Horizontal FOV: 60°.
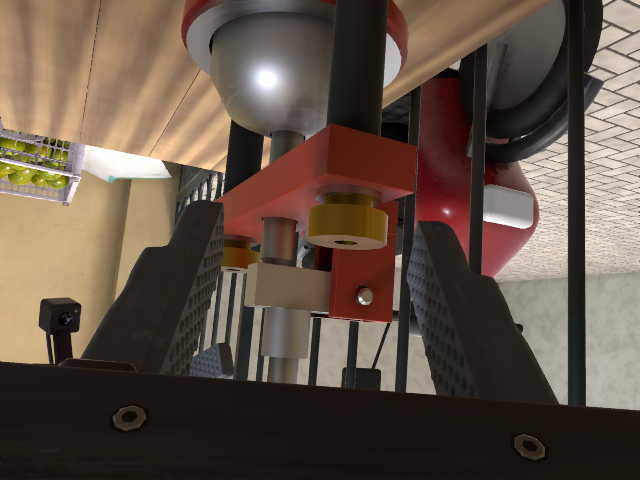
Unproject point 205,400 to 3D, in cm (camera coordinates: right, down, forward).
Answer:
(-1.5, 2.1, 7.2)

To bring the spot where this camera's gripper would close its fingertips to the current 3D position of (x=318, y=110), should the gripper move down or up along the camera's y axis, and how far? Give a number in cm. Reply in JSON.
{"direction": "up", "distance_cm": 6.0}

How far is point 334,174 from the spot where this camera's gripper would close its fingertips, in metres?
0.032

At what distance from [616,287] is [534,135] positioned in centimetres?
634.3

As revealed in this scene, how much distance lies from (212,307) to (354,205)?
670.6 cm

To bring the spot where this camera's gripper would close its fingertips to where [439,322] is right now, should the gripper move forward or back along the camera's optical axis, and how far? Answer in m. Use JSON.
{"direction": "back", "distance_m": 0.038}

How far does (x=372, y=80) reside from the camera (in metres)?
0.207

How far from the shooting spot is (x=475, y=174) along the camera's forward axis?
1.914 ft

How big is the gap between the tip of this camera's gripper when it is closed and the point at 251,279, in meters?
0.101

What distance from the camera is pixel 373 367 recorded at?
1.554 meters

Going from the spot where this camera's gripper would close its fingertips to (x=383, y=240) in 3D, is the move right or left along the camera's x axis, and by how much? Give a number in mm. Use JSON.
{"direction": "right", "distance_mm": 23}

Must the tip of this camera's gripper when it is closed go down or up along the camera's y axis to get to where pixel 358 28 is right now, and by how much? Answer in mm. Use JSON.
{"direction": "up", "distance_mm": 80}

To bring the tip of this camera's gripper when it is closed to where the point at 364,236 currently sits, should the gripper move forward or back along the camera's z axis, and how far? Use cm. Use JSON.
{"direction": "forward", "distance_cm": 2.8}

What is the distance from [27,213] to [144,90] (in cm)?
157.8

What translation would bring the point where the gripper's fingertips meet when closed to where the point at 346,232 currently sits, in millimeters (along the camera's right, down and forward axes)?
(10, -3, 27)

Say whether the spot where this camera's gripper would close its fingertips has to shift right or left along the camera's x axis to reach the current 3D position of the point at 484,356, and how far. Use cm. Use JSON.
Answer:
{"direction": "right", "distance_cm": 3.2}

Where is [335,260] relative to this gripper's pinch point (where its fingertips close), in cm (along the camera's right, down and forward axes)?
(0.8, 1.0, 10.3)

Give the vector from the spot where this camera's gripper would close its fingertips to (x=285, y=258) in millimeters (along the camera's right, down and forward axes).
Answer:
(-16, 8, 95)

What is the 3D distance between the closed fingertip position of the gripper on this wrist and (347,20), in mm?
96

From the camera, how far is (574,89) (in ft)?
1.577
